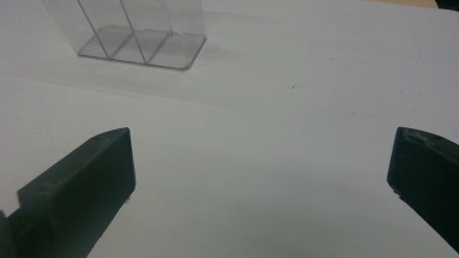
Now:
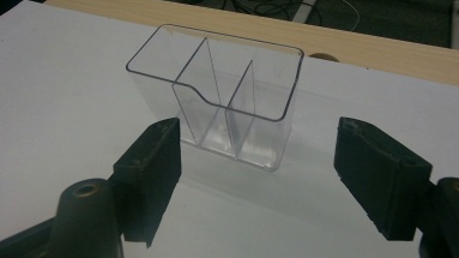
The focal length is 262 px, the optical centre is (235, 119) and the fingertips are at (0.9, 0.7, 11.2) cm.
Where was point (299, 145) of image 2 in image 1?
[212, 50]
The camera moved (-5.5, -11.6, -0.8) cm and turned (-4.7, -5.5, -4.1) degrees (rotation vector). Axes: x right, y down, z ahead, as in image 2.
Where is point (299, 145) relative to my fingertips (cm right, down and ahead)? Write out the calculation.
In image 1: (212, 50)
Lens distortion: small
With the camera's turn undone = (212, 50) rotated by (4.7, 5.5, 4.1) degrees = (243, 26)
Shift in y = 26 - 145 = -119 px
Pixels from centre = 26 - 119 = -93 px
Depth = (focal length · move down - pixels from centre · move ahead) / shift = (262 · (-11.6) - (-93) · (-0.8)) / (-119) = (-3039.2 - 74.4) / (-119) = -3113.6 / (-119) = 26.2 cm
Right of the camera = (x - centre x) · depth / focal length = (299 - 235) · 26.2 / 262 = 6.4 cm
Down from the camera = (y - centre y) · depth / focal length = (145 - 119) · 26.2 / 262 = 2.6 cm
From the fingertips = (right, down, depth) - fingertips = (6.4, 2.6, 26.2) - (0.9, 0.7, 11.2) = (5.5, 1.9, 15.0) cm
Would closing now pinch that exact spot? no
